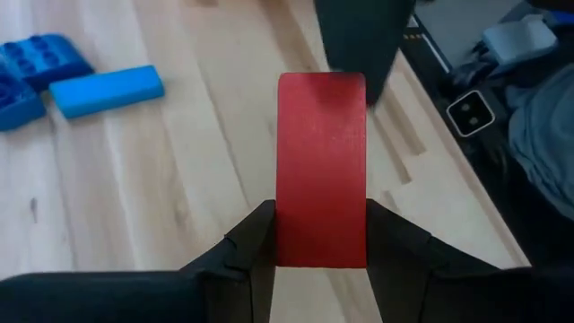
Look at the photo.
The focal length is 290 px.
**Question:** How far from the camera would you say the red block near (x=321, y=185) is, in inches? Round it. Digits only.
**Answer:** 4

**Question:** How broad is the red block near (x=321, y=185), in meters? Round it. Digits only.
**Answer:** 0.03

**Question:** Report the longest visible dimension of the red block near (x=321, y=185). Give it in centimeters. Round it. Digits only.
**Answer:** 7

